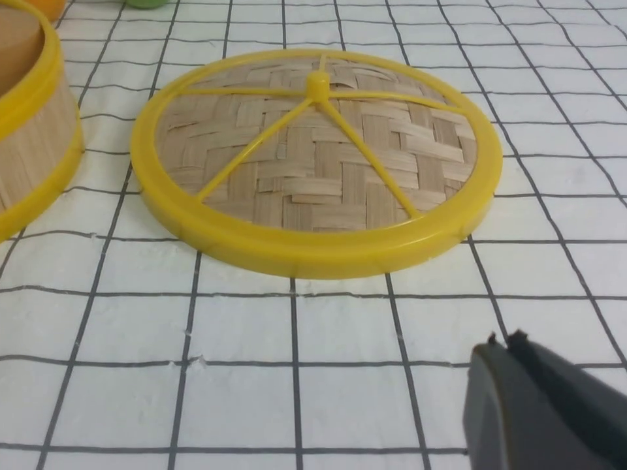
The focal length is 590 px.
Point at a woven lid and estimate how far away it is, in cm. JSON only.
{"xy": [307, 187], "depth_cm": 30.6}
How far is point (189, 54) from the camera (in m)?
0.47
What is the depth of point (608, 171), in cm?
36.2
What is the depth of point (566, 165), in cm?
36.7
